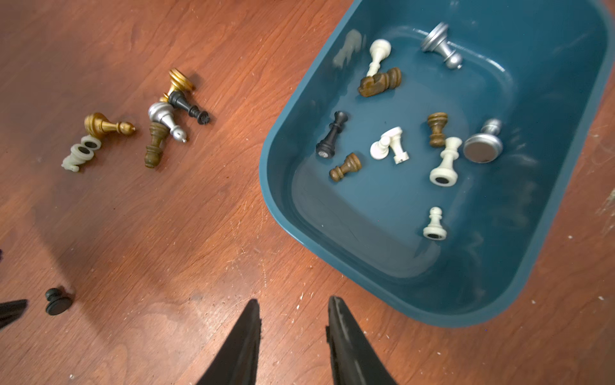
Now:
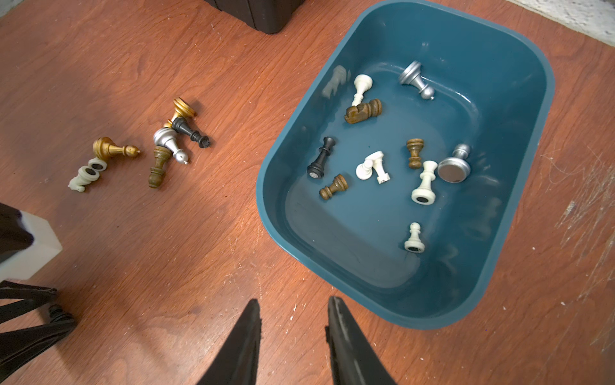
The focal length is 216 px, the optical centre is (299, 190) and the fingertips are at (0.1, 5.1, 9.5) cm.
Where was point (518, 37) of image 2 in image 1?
out of view
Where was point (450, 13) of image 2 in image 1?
out of view
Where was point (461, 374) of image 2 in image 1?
[482, 370]
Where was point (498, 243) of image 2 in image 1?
[541, 232]
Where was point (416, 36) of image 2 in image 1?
out of view
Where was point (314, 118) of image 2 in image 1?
[324, 90]
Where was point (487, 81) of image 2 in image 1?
[525, 46]
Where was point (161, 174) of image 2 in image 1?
[158, 152]
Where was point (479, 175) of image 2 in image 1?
[512, 154]
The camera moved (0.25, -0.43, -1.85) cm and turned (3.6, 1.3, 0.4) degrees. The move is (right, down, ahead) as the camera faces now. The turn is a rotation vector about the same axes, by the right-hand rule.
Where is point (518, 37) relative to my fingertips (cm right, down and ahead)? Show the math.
Same point in image 1: out of view, so can't triangulate
Depth ≈ 17.7 cm
Right of the camera ≈ 18.1 cm
Down from the camera ≈ -11.7 cm
From the fingertips = (right, down, depth) − fingertips = (18.1, -11.7, 17.7) − (0.1, 5.1, 9.5) = (18.0, -16.8, 8.2) cm
Between the fingers? no
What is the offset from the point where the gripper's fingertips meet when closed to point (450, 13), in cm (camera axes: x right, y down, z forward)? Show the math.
Same point in image 1: out of view, so can't triangulate
Depth ≈ 19.4 cm
Right of the camera ≈ 13.7 cm
Down from the camera ≈ -14.8 cm
From the fingertips = (right, down, depth) − fingertips = (13.7, -14.8, 19.4) − (0.1, 5.1, 9.5) = (13.6, -19.9, 9.9) cm
Between the fingers? no
